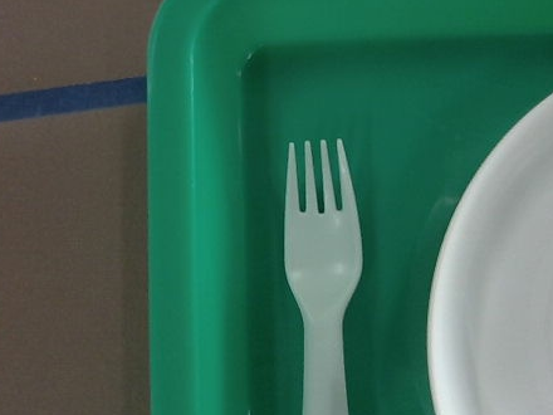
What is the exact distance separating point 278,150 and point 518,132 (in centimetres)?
8.0

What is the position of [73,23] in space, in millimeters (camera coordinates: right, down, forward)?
(-72, -66, 228)

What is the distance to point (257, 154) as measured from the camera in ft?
0.697

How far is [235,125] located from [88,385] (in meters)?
0.104

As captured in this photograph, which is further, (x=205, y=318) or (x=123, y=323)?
(x=123, y=323)

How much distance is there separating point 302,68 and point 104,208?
85 mm

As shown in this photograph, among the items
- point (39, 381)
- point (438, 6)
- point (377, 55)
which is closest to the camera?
point (438, 6)

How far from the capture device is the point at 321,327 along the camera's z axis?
201mm

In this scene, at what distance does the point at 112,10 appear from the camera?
226 mm

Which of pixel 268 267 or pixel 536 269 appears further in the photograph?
pixel 268 267

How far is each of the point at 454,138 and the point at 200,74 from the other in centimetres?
8.6

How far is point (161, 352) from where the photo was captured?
185 millimetres

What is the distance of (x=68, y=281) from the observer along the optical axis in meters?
0.228

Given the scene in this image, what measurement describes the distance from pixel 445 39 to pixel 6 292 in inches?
6.96

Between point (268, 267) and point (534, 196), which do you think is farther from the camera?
point (268, 267)

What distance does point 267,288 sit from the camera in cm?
21.1

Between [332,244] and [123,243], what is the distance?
74 mm

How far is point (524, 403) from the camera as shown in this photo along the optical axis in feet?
0.614

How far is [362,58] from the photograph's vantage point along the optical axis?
0.207 metres

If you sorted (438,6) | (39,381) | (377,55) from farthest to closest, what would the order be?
(39,381), (377,55), (438,6)

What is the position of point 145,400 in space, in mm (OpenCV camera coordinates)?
(-44, 66, 221)

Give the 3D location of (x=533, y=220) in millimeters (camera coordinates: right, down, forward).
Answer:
(81, 4, 188)

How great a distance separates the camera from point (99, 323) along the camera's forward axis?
0.740ft
